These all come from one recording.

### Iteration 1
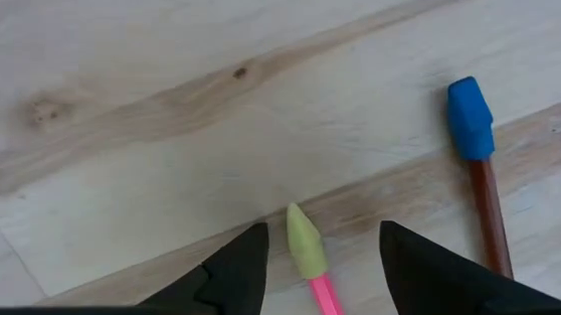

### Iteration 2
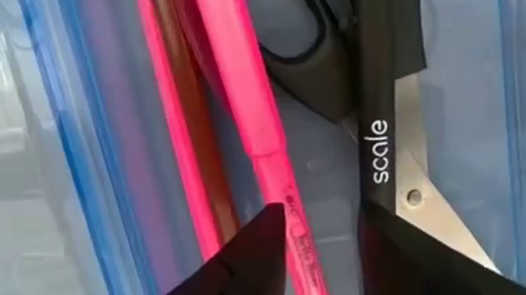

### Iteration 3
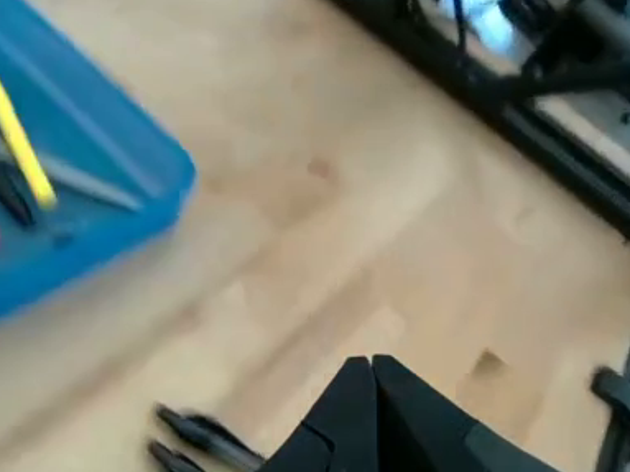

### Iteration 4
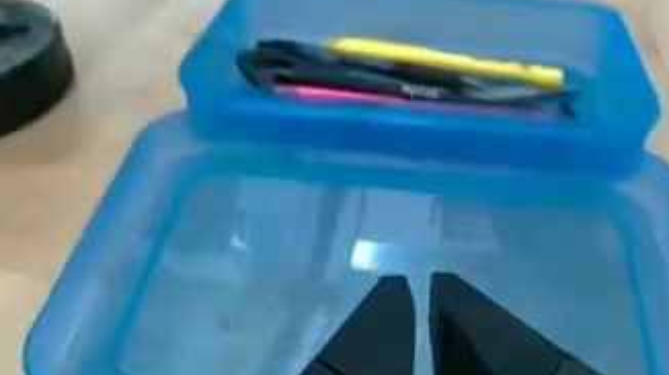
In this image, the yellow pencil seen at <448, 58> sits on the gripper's right.
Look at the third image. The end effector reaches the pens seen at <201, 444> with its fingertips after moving 0.06 metres to the left, 0.10 metres down and 0.11 metres forward.
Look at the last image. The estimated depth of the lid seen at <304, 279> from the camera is 0.26 metres.
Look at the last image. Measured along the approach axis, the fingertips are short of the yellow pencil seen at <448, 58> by 0.26 metres.
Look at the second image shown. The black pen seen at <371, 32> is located 0.05 metres from the end effector's fingertips.
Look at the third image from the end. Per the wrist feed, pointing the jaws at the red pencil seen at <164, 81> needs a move up.
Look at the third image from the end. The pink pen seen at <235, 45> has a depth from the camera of 0.10 metres.
